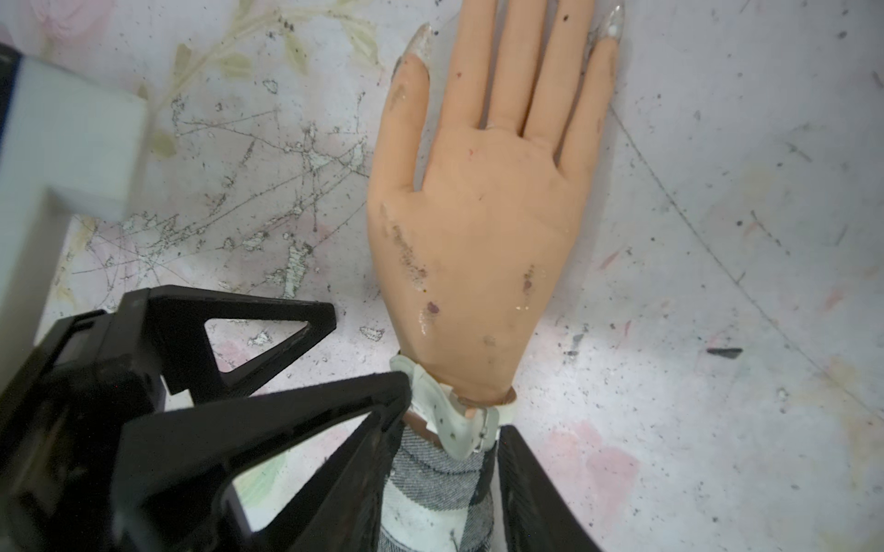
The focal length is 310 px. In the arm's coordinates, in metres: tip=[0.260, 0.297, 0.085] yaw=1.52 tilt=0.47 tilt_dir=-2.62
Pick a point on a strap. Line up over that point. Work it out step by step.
Strap: at (468, 435)
Where the gripper would land: (454, 413)
Gap right in the picture: about 0.005 m
Gap up in the picture: about -0.007 m
Picture right, in the arm's axes = (cos(yaw), sin(yaw)) = (cos(1.52), sin(1.52)) = (0.051, 0.999)
Picture up, in the arm's axes = (-sin(yaw), cos(yaw)) = (-0.999, 0.051)
Move = gap right * picture right + gap up * picture up = 0.005 * (0.051, 0.999) + (-0.007) * (-0.999, 0.051) = (0.007, 0.005) m
Goal = tip + move = (0.260, 0.297) + (0.007, 0.005) = (0.267, 0.302) m
Length of the move = sqrt(0.007^2 + 0.005^2) = 0.009 m
Lined up before the move (within 0.02 m)? 0.009 < 0.02, so yes
